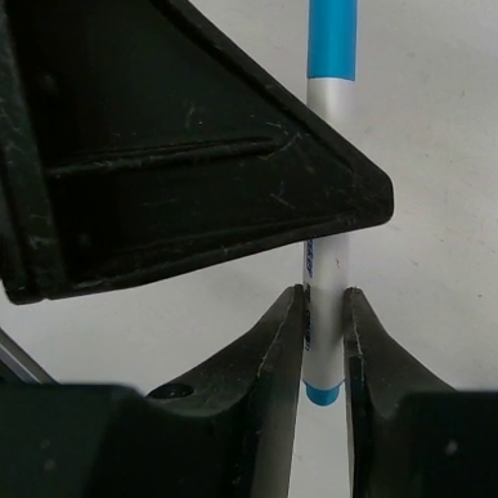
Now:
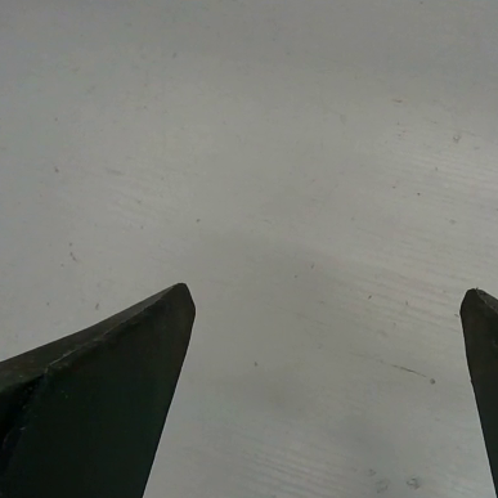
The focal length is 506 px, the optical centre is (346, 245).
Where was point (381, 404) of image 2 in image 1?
out of view
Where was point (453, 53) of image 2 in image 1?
out of view
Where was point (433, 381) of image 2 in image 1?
out of view
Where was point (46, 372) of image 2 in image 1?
on the gripper
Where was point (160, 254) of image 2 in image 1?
[434, 326]
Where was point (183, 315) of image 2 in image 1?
on the gripper
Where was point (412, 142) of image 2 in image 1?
out of view
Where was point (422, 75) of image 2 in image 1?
out of view
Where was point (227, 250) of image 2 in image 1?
out of view
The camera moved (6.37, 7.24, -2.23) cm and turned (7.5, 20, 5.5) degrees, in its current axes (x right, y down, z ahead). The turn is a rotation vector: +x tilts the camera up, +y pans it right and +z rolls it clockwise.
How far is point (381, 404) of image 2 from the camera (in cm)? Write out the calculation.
Same point in image 1: out of view, so can't triangulate
Depth by eye ~ 25.0 cm
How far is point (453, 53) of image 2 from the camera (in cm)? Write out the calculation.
Same point in image 1: out of view, so can't triangulate
Depth by eye ~ 29.4 cm
